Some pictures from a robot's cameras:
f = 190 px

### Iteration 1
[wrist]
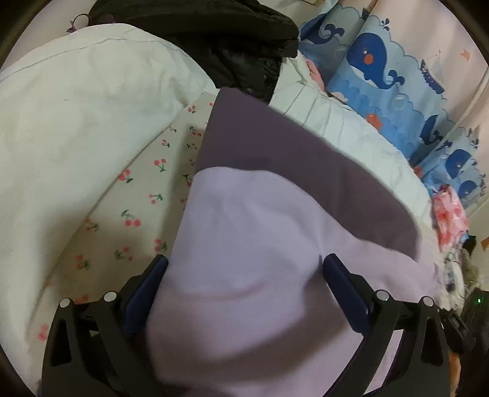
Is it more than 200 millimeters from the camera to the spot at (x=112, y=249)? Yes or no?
No
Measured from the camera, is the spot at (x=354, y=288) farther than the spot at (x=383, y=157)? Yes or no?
No
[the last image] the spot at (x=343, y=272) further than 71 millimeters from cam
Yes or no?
Yes
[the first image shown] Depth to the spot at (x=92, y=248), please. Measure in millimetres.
~105 millimeters

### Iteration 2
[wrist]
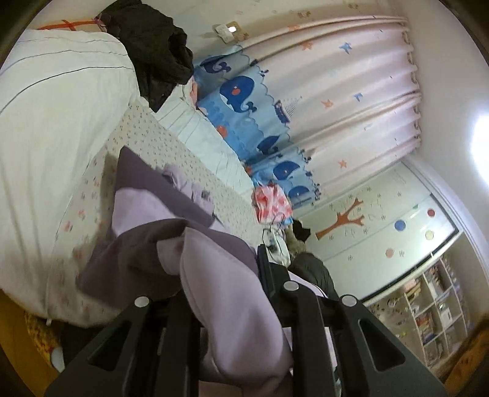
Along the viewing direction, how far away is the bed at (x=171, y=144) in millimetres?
~670 millimeters
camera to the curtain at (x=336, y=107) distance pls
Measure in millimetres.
~1240 millimeters
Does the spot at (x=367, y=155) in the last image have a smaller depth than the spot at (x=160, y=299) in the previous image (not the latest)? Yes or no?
No
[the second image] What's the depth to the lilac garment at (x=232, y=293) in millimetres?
~65 millimeters
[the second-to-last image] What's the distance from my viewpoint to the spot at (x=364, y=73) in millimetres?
~556 millimeters
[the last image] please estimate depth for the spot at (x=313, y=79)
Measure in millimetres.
~1069 millimeters
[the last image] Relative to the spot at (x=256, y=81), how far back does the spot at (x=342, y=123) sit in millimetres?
~290 millimeters
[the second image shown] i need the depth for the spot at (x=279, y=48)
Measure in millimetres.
~880 millimeters
